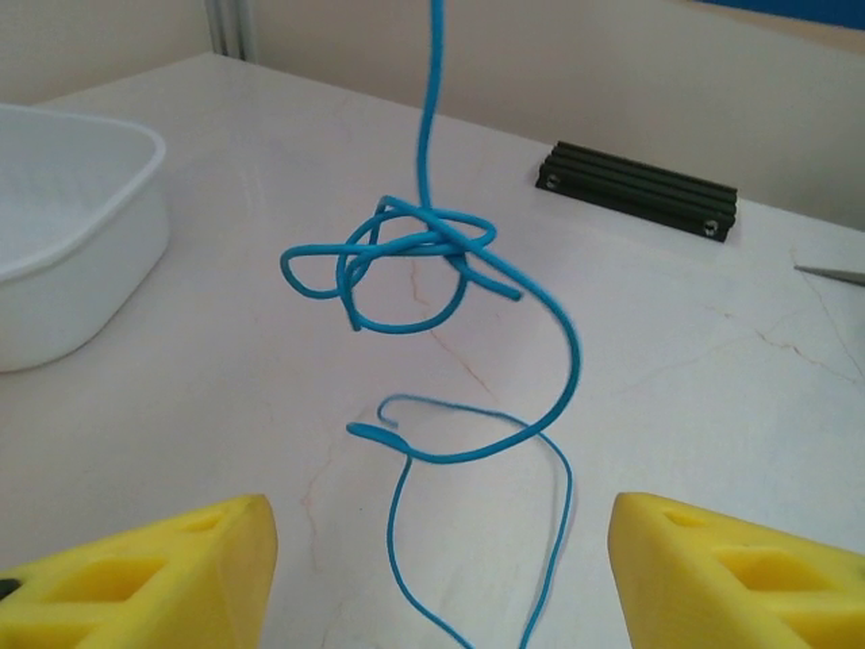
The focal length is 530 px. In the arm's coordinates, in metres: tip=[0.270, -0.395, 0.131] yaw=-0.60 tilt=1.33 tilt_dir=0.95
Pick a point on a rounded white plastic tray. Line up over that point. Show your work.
Rounded white plastic tray: at (83, 206)
Spot straight below the gripper: below the image
Offset right in the image ≈ -0.224 m
Offset up in the image ≈ 0.261 m
Image right, in the arm's axes = (cos(yaw), sin(yaw)) = (cos(-0.60), sin(-0.60)) = (0.825, -0.565)
Image up, in the arm's axes = (-sin(yaw), cos(yaw)) = (0.565, 0.825)
Move = offset right × image right + offset up × image up = -0.224 × (0.825, -0.565) + 0.261 × (0.565, 0.825) = (-0.037, 0.342) m
Goal = tip + move = (0.270, -0.395) + (-0.037, 0.342) = (0.233, -0.053) m
Distance to move = √((-0.037)² + 0.342²) = 0.344 m
Lined up to begin with (within 0.02 m)? 0.344 ≥ 0.02, so no
